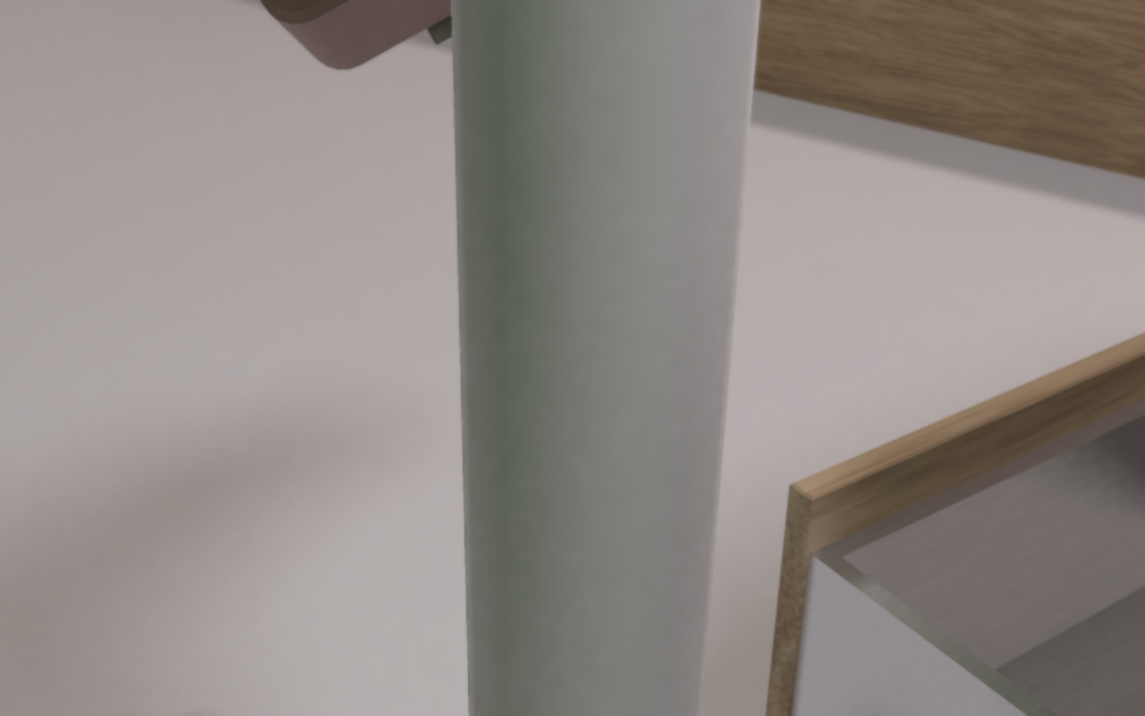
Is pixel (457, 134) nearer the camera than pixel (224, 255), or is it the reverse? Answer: pixel (457, 134)
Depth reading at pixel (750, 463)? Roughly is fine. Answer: 85 cm
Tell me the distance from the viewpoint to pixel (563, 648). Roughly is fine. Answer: 32 cm
